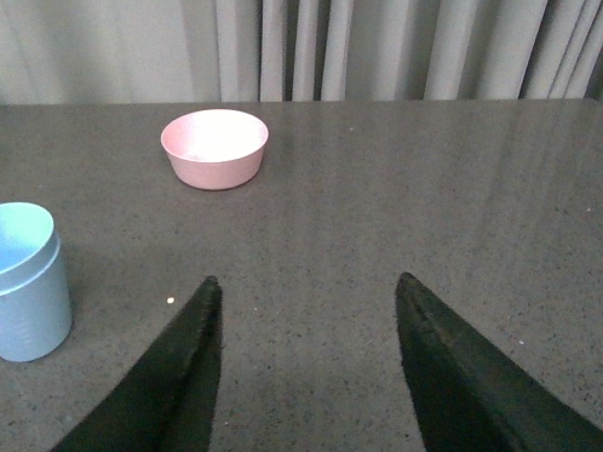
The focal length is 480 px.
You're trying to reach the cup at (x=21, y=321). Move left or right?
left
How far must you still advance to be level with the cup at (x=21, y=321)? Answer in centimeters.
14.8 cm
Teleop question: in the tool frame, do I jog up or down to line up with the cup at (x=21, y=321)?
down
